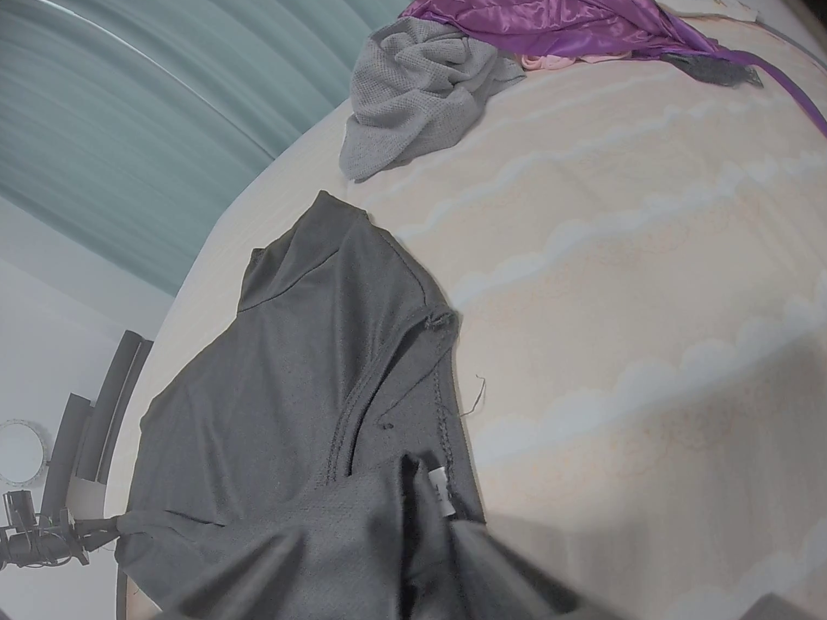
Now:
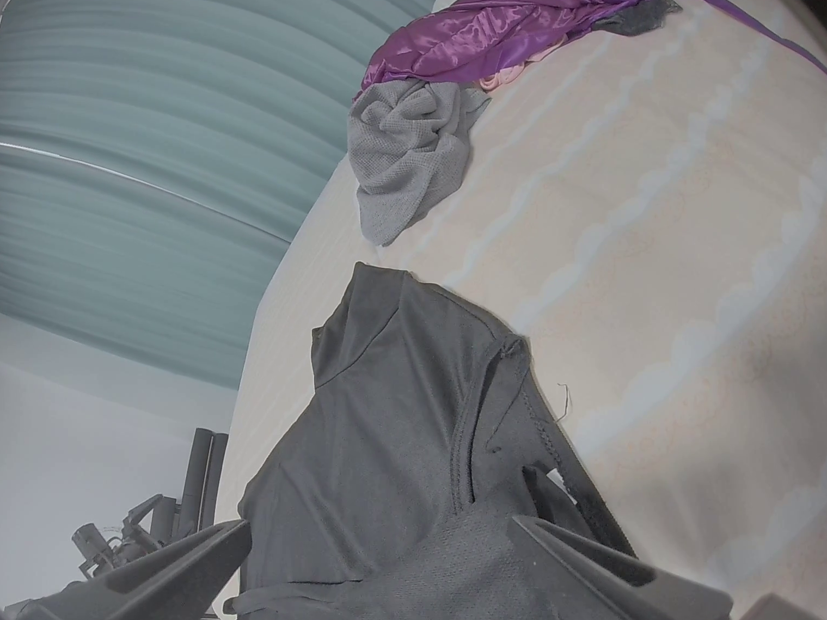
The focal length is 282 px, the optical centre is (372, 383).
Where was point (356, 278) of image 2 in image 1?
[314, 206]
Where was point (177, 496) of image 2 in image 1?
[92, 398]
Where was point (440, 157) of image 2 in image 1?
[445, 106]
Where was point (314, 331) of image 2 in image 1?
[255, 251]
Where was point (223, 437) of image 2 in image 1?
[149, 345]
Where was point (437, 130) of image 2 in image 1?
[455, 82]
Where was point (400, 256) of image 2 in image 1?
[366, 196]
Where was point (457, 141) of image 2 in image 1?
[471, 100]
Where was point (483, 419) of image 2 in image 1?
[383, 389]
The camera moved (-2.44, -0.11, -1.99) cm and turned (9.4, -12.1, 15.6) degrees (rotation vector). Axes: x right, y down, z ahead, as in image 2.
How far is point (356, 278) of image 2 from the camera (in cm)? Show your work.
Match in image 1: (314, 206)
Lens distortion: too large to triangulate
Depth ≈ 30.5 cm
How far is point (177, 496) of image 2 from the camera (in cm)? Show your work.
Match in image 1: (92, 398)
Lens distortion: too large to triangulate
Depth ≈ 187.7 cm
